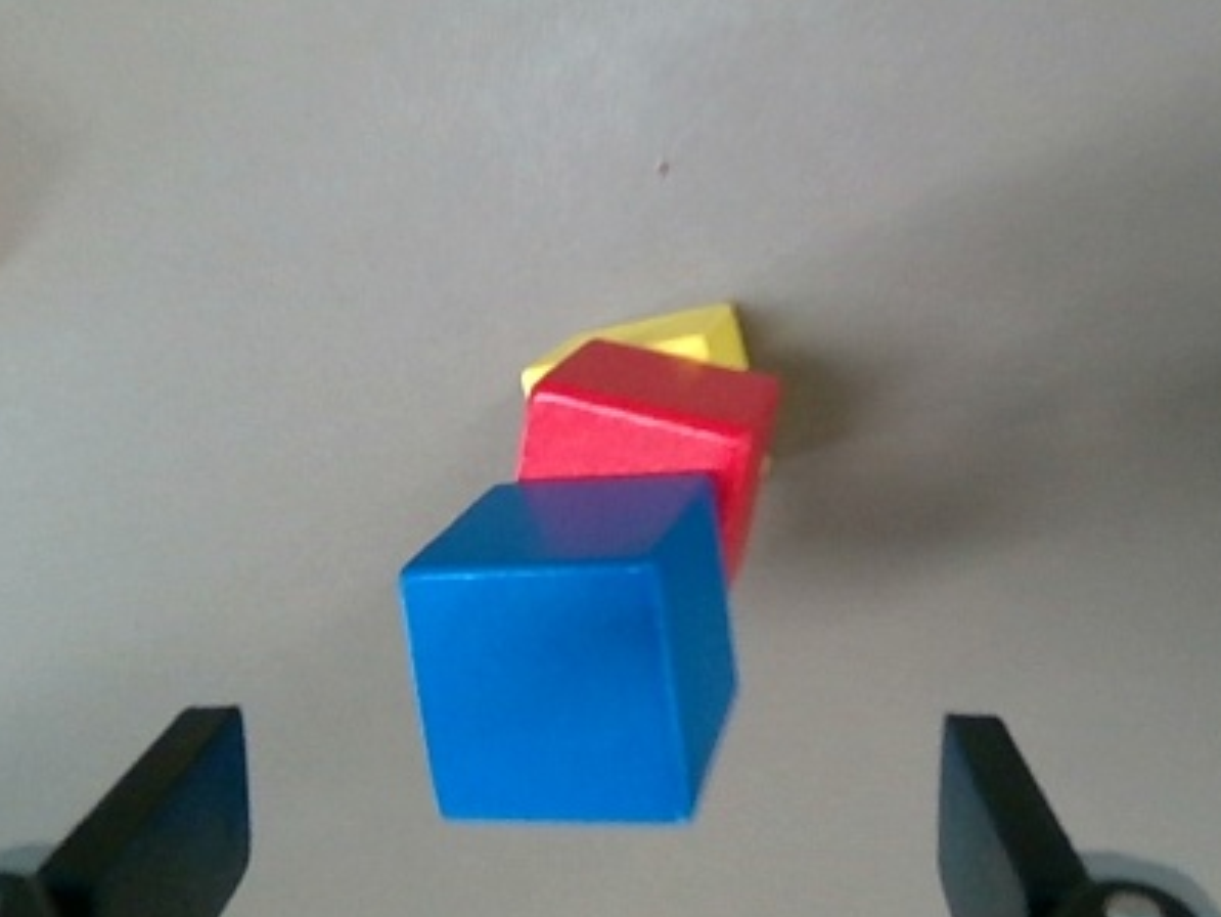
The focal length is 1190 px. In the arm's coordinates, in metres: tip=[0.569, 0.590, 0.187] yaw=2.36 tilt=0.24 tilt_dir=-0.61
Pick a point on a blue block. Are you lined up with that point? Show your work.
Blue block: pixel (566, 608)
Spot straight below the gripper: (687, 605)
Gap right in the picture ~ -0.019 m
Gap up in the picture ~ 0.002 m
Picture right, in the arm's axes = (cos(yaw), sin(yaw)) = (cos(2.36), sin(2.36)) = (-0.710, 0.704)
Picture up, in the arm's axes = (-sin(yaw), cos(yaw)) = (-0.704, -0.710)
Move = gap right * picture right + gap up * picture up = -0.019 * (-0.710, 0.704) + 0.002 * (-0.704, -0.710) = (0.012, -0.015) m
Goal = tip + move = (0.569, 0.590) + (0.012, -0.015) = (0.581, 0.575) m
Distance to move = sqrt(0.012**2 + (-0.015)**2) = 0.019 m
Lined up (within 0.02 m)? 0.019 < 0.02, so yes
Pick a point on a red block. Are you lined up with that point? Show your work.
Red block: pixel (627, 409)
Spot straight below the gripper: (687, 605)
Gap right in the picture ~ -0.020 m
Gap up in the picture ~ 0.026 m
Picture right, in the arm's axes = (cos(yaw), sin(yaw)) = (cos(2.36), sin(2.36)) = (-0.710, 0.704)
Picture up, in the arm's axes = (-sin(yaw), cos(yaw)) = (-0.704, -0.710)
Move = gap right * picture right + gap up * picture up = -0.020 * (-0.710, 0.704) + 0.026 * (-0.704, -0.710) = (-0.004, -0.033) m
Goal = tip + move = (0.569, 0.590) + (-0.004, -0.033) = (0.565, 0.557) m
Distance to move = sqrt((-0.004)**2 + (-0.033)**2) = 0.033 m
Lined up (within 0.02 m)? 0.033 >= 0.02, so no
